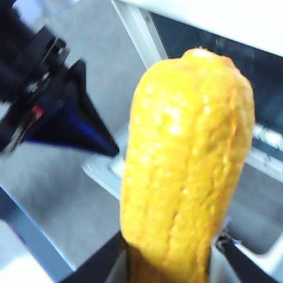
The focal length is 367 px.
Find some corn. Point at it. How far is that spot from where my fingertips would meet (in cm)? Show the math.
Where the fingertips would meet: pixel (170, 240), depth ≈ 13.4 cm
Corn: pixel (184, 179), depth ≈ 10.2 cm
Ahead = object depth − fingertip depth = 10.2 − 13.4 = -3.2 cm
Right of the fingertips ≈ 0.4 cm
Down from the fingertips ≈ -2.3 cm
Distance = √(ahead² + right² + down²) = √((-3.2)² + 0.4² + (-2.3)²) = 4.0 cm
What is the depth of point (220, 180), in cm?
10.3
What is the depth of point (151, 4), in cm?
37.7
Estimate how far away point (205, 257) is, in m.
0.115
